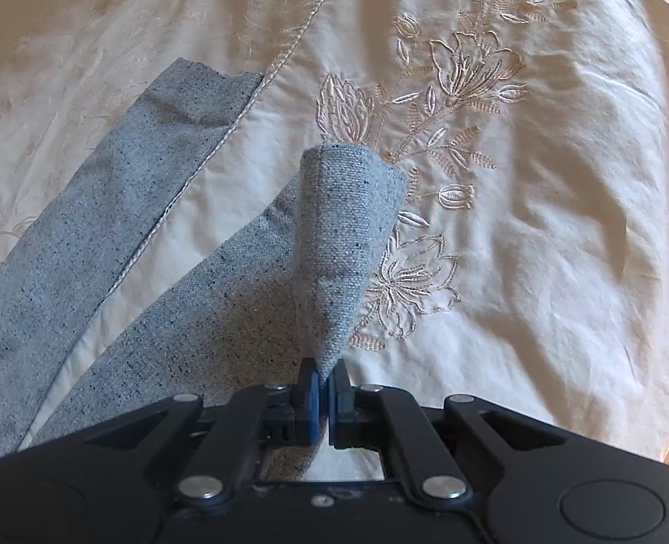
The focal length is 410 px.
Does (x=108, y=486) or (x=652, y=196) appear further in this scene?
(x=652, y=196)

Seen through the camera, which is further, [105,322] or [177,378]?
[105,322]

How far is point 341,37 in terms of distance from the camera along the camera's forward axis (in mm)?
259

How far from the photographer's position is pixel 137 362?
22.2 cm

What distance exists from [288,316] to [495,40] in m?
0.209

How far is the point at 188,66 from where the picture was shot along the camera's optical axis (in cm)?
33.3

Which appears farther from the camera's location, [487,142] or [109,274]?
[109,274]

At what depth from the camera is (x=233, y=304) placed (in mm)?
226

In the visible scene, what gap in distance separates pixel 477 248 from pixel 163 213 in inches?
7.99

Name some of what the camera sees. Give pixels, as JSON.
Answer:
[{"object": "lifted pant leg cuff", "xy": [343, 213]}]

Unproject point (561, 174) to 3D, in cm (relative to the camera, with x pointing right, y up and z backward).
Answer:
(12.5, 5.4, -19.8)

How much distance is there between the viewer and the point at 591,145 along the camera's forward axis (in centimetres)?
18.9

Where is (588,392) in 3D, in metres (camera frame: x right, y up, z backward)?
(0.126, -0.059, -0.170)

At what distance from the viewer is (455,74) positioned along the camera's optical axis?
0.226 meters

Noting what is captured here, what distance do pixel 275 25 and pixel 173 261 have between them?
214 mm

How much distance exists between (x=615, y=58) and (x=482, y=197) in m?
0.131

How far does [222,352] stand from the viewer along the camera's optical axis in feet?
0.711

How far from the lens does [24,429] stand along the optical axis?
0.220 metres
